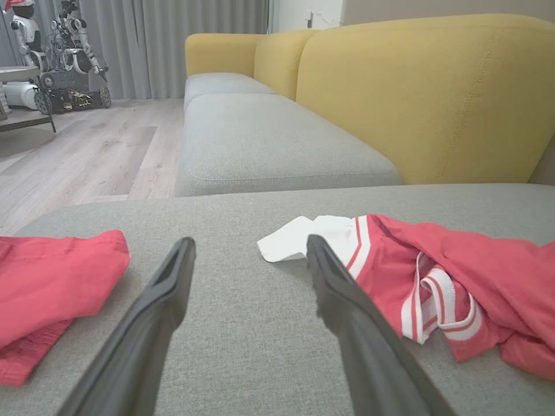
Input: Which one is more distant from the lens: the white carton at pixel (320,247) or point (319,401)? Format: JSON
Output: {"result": null}
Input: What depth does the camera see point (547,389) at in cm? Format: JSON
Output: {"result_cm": 22.0}
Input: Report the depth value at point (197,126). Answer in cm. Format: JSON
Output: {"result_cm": 93.6}
